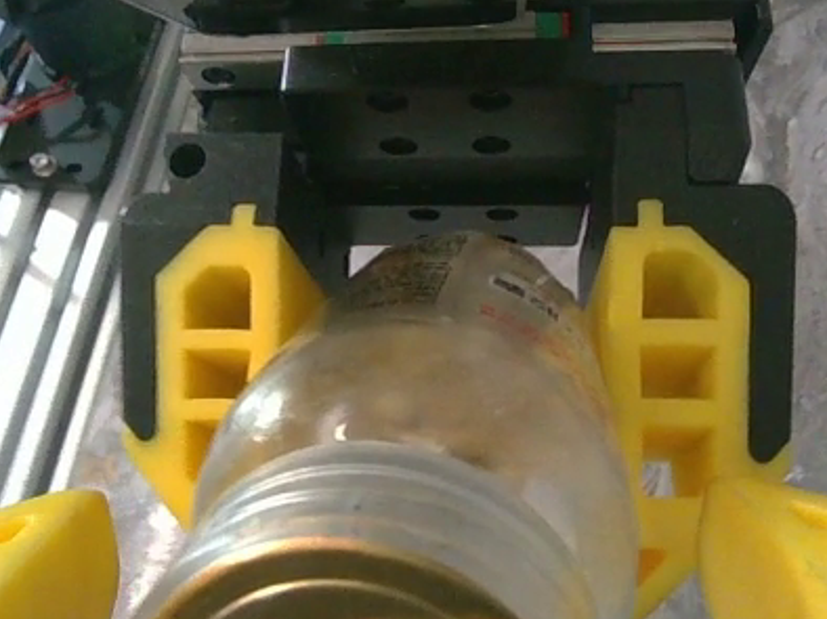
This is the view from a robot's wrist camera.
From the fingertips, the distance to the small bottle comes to 3 cm.
